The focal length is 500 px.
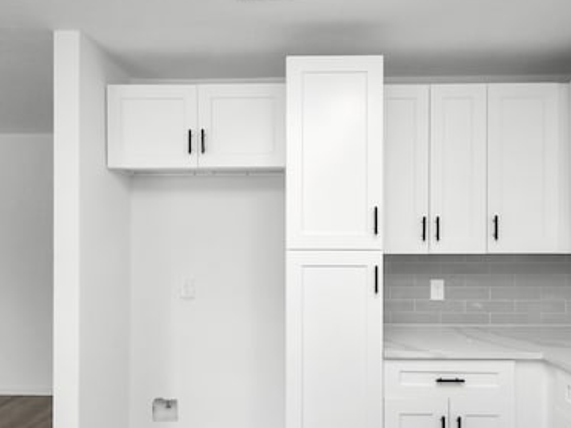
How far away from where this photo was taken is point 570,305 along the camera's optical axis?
10.2ft

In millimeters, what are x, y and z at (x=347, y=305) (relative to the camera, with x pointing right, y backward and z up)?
(317, -2514, -474)

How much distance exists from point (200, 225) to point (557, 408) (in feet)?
7.60

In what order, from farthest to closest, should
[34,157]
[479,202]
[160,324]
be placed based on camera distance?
[34,157]
[160,324]
[479,202]

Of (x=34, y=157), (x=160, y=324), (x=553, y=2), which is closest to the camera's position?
(x=553, y=2)

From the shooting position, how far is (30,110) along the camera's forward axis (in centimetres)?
419

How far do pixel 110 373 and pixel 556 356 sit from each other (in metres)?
2.45

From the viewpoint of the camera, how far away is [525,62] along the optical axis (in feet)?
10.1

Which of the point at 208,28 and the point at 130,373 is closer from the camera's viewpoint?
the point at 208,28

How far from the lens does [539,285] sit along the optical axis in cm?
312

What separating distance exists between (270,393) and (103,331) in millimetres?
1153

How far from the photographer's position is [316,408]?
2.48m

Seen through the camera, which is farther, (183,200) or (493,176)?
(183,200)

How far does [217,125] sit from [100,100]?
2.21ft

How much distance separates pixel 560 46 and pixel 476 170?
85cm

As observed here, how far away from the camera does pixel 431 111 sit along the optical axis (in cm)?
283

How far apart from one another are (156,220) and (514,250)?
7.36 ft

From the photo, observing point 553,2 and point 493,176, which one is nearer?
point 553,2

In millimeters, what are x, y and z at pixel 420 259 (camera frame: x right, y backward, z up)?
(878, -3181, -299)

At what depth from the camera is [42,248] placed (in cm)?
494

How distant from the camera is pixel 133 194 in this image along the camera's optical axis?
132 inches

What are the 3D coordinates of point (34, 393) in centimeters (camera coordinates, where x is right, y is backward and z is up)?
(-247, -483, -177)

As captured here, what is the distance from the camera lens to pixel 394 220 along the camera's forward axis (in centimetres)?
281
